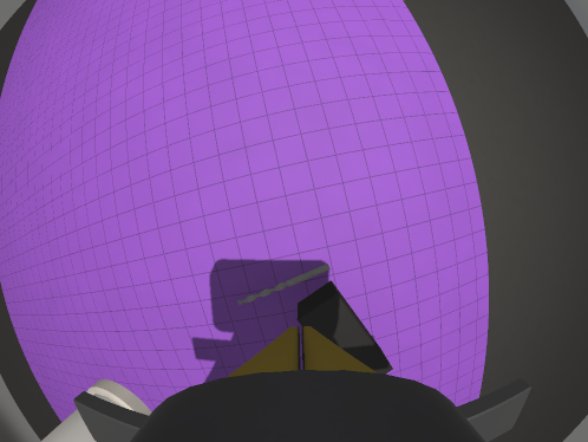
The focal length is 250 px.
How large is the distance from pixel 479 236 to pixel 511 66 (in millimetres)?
1810

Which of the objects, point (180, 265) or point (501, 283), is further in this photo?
point (501, 283)

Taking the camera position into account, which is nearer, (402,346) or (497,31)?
(402,346)

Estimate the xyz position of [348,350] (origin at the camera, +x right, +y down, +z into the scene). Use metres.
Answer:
(0.033, 0.078, 0.133)

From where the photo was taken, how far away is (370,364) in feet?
0.437

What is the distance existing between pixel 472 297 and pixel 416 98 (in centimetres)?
16.6

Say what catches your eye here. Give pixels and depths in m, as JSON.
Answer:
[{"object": "box", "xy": [341, 326], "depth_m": 0.133}]

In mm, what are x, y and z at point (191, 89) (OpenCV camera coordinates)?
(-79, -101, 162)

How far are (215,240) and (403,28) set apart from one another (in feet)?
0.770

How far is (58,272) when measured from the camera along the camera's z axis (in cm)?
16.9

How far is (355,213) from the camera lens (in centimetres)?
16.2

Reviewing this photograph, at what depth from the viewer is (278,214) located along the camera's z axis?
16.3 cm

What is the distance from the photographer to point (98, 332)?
16.9cm

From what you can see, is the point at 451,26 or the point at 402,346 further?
the point at 451,26

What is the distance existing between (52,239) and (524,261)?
5.846 ft

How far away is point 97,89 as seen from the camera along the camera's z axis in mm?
163

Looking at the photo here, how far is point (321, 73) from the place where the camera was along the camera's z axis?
0.524 feet

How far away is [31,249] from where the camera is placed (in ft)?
0.556
